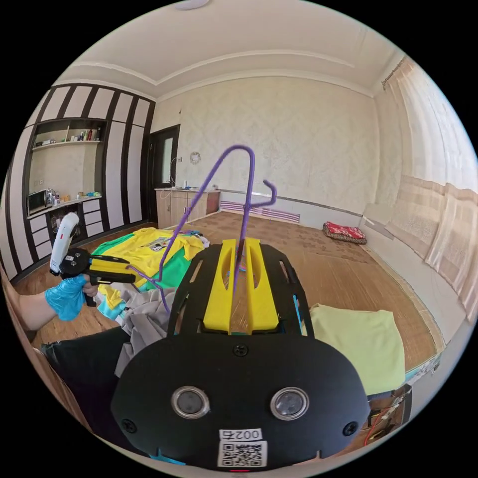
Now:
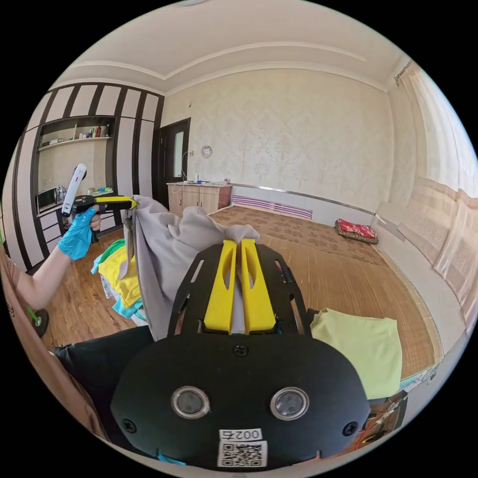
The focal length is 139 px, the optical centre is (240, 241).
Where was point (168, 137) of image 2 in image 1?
[157, 143]
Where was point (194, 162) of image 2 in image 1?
[183, 168]
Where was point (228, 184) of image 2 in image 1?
[216, 190]
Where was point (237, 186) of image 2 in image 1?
[225, 192]
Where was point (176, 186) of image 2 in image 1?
[164, 192]
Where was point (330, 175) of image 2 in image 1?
[316, 179]
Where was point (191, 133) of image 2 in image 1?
[181, 140]
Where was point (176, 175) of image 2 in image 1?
[164, 180]
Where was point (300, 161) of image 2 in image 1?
[287, 166]
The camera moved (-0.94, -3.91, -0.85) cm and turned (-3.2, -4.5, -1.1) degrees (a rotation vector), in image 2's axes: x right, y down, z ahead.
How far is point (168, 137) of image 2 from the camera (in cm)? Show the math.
Same point in image 1: (157, 143)
Lens distortion: too large to triangulate
Depth by eye ~ 258.3 cm
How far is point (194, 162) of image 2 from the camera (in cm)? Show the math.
Same point in image 1: (183, 168)
Lens distortion: too large to triangulate
Depth by eye ~ 254.3 cm
